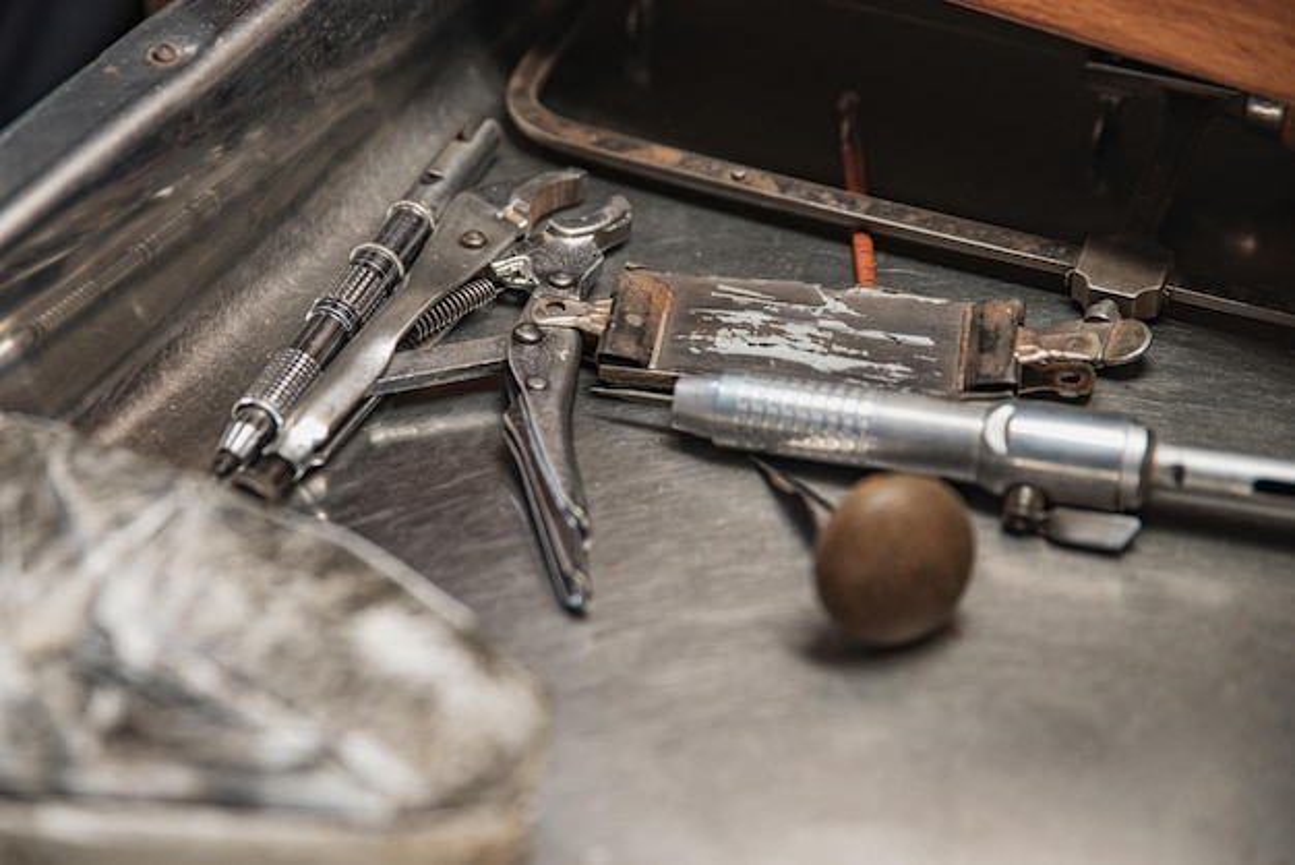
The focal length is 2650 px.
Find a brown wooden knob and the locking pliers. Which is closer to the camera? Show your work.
Brown wooden knob: at (894, 559), depth ≈ 64.3 cm
Locking pliers: at (528, 352), depth ≈ 73.6 cm
Compare the depths: 64.3 < 73.6
Closer: brown wooden knob
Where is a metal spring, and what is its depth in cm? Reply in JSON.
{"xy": [452, 311], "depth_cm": 75.7}
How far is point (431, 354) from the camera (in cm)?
73.9
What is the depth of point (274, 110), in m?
0.775
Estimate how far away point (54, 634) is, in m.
0.604
